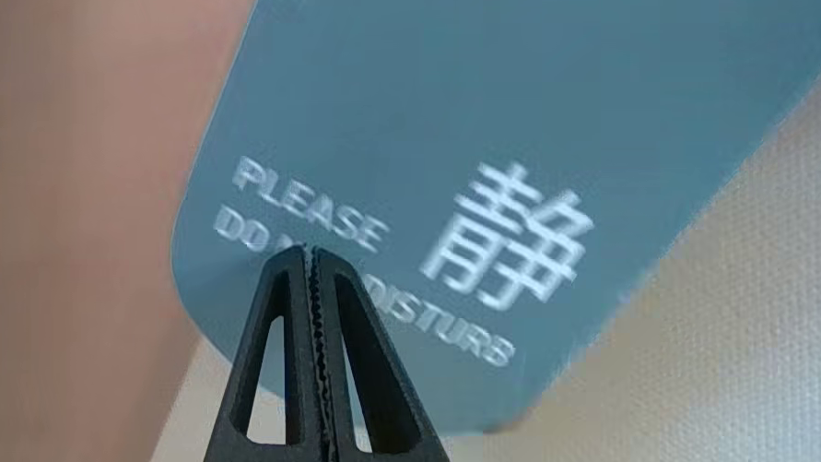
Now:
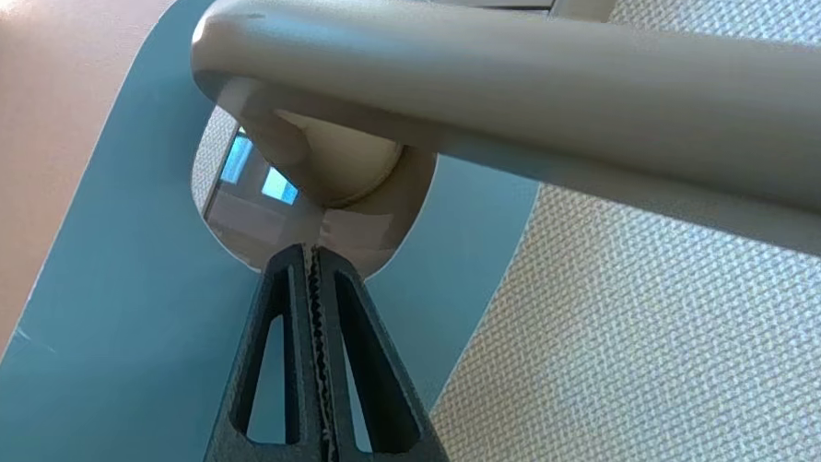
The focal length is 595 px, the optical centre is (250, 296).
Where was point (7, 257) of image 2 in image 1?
[152, 6]
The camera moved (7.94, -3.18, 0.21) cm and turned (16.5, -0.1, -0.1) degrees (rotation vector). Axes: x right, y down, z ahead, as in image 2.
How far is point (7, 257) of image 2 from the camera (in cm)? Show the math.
In image 1: (152, 6)
Lens distortion: small
With the camera's turn undone = (152, 6) rotated by (-16.5, 0.1, 0.1) degrees = (162, 196)
Shift in x = 162 - 7 = 155 px
Pixels from centre = 162 - 250 = -88 px
Depth = (focal length × move right - pixels from centre × move ahead) / shift = (595 × 7.94 - (-88) × 0.21) / 155 = (4724.3 - (-18.48)) / 155 = 4742.78 / 155 = 30.6 cm
